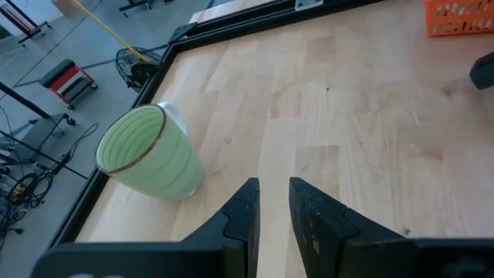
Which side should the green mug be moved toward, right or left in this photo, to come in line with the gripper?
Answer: Right.
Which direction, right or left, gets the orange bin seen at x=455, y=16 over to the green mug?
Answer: Left.
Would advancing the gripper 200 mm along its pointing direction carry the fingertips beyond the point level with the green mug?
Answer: Yes.
